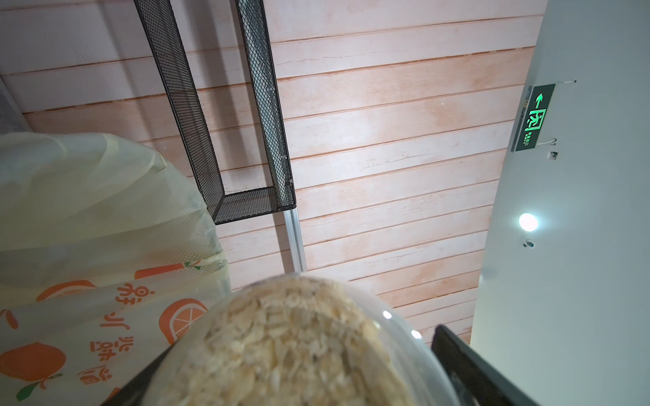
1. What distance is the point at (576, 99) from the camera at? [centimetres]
130.9 centimetres
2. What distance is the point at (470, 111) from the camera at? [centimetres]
51.0 centimetres
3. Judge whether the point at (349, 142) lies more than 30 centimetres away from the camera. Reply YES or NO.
YES
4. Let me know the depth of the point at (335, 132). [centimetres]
46.8 centimetres
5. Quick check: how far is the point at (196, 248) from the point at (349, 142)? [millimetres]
352 millimetres
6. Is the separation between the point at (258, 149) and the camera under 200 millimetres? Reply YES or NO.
NO
